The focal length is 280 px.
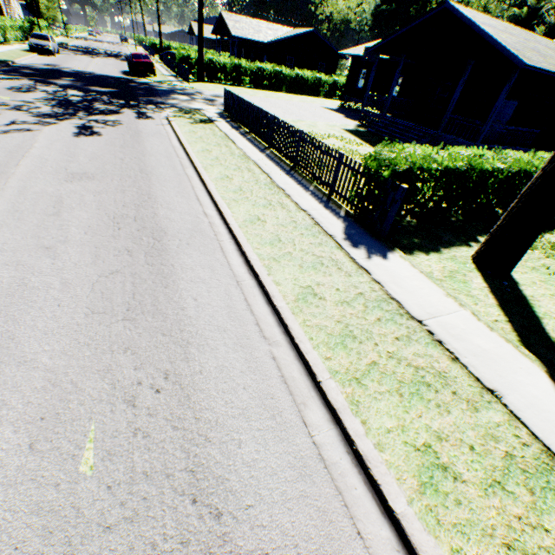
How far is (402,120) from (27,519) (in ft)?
75.5

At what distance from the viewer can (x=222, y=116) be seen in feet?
51.1

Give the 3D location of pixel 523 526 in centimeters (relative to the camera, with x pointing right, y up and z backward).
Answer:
(223, -226, -251)

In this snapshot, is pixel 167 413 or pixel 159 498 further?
pixel 167 413

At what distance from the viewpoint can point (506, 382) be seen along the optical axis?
3.78 m

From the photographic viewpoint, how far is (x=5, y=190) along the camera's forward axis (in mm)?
5992

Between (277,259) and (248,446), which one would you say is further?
(277,259)

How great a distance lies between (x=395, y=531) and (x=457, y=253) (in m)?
6.20

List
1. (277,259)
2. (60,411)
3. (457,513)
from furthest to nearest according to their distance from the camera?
(277,259) > (60,411) > (457,513)

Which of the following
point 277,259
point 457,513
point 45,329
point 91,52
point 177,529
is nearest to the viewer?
point 177,529

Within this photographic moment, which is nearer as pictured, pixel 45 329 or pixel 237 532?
pixel 237 532

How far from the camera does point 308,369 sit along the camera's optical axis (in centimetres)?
359

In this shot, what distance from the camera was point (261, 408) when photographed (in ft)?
10.2

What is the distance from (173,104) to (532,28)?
9815cm

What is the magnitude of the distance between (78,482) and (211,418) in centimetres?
118

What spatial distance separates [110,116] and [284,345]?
45.6 ft

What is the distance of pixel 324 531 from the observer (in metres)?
2.38

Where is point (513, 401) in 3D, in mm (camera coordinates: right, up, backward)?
(3029, -1595, -3557)

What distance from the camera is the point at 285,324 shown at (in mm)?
4059

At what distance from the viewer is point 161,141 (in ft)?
34.5

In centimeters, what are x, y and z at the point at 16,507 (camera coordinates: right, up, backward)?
(-207, -182, -220)

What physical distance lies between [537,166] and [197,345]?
11.8 m

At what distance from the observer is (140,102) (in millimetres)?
15664
